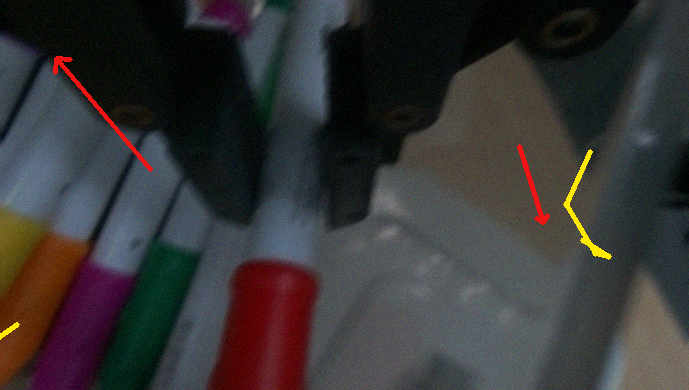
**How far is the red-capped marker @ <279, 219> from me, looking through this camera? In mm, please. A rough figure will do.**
around 91 mm

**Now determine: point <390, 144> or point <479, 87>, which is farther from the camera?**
point <479, 87>

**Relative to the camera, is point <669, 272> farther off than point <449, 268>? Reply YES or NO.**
YES

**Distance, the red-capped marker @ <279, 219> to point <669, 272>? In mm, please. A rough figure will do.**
around 1409 mm

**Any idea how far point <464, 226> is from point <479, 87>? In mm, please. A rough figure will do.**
around 60 mm

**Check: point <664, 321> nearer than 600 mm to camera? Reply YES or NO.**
YES

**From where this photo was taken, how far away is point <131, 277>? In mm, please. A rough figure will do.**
around 133 mm

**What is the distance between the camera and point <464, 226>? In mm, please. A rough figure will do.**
around 192 mm

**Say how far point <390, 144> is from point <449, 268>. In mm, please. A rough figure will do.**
around 113 mm

